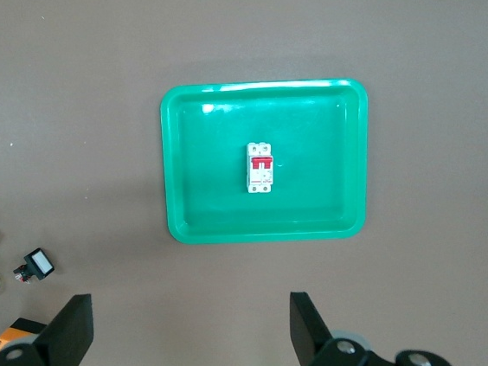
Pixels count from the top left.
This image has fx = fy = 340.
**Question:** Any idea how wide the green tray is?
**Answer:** The green tray is approximately 33.1 cm in width.

